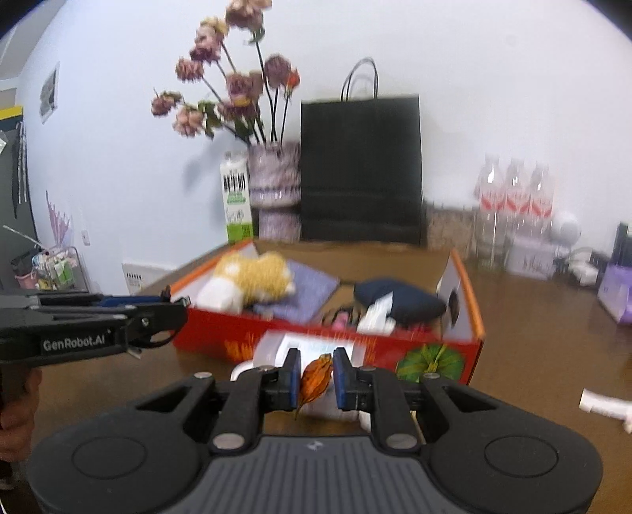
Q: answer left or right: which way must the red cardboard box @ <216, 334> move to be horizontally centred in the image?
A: Right
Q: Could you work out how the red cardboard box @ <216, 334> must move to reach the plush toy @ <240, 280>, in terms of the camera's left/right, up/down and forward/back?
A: 0.5 inches to the right, 2.2 inches up, 2.0 inches forward
